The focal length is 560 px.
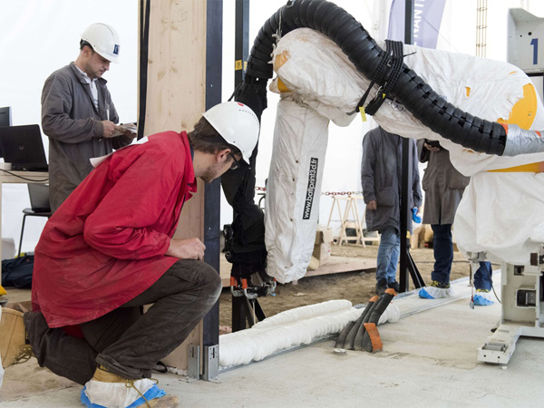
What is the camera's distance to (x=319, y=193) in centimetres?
268

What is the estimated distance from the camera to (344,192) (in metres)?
8.67

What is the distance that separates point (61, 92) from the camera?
114 inches

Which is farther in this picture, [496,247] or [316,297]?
[316,297]

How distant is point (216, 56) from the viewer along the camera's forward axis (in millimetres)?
2212

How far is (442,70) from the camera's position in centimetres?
252

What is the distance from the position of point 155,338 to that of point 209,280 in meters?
0.25

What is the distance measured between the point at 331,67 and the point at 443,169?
2.08m

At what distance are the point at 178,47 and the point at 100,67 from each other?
94 cm

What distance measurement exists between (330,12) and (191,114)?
0.72m

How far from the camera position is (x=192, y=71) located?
87.6 inches

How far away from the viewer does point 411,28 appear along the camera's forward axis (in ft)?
14.9

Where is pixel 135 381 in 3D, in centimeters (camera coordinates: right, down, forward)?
(-44, 57, 181)

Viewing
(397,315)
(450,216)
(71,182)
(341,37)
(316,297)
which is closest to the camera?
(341,37)

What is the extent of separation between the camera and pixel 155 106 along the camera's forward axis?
234 centimetres

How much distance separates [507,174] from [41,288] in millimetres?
2047

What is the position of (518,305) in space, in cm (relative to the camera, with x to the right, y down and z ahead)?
(134, 55, 307)

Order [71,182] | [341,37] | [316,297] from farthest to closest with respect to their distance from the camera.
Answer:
[316,297] > [71,182] > [341,37]

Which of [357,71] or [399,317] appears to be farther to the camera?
[399,317]

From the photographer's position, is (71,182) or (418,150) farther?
(418,150)

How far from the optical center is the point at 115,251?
168cm

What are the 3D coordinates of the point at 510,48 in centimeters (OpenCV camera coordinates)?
(156, -102, 370)

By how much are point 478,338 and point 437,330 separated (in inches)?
10.0
